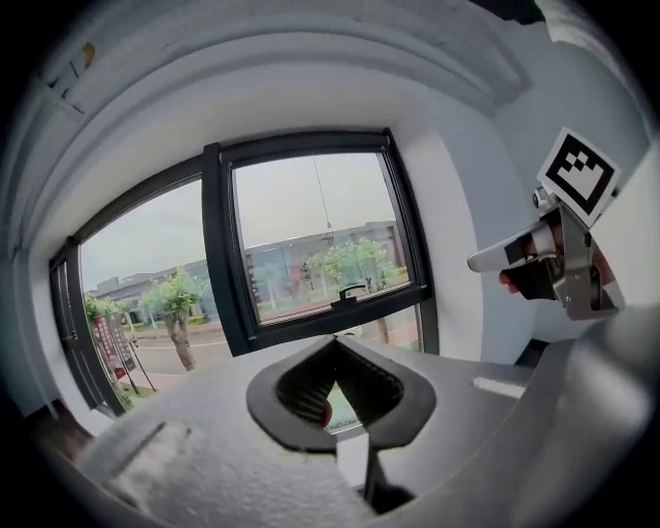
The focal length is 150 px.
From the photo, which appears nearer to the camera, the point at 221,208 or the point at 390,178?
the point at 221,208

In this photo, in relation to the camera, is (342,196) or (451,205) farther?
(342,196)

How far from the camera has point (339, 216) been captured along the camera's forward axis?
700 mm

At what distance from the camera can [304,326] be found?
59.9 centimetres

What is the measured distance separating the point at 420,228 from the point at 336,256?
0.43 meters

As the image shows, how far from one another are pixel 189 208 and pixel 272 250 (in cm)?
45.9

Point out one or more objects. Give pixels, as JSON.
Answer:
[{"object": "handle", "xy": [342, 292]}]

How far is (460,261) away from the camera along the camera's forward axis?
520mm

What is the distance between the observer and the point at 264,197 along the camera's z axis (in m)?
0.63

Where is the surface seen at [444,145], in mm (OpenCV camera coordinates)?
(433, -432, 440)

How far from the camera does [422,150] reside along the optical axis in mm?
551

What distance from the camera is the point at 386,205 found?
0.75m

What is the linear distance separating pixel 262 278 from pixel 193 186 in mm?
568

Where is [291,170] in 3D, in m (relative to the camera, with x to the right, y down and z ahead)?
(-0.187, -0.407, 0.654)

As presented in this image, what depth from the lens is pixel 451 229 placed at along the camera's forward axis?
53.6 centimetres

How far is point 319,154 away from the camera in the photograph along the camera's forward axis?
66.7cm

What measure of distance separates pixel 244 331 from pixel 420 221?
0.92 meters
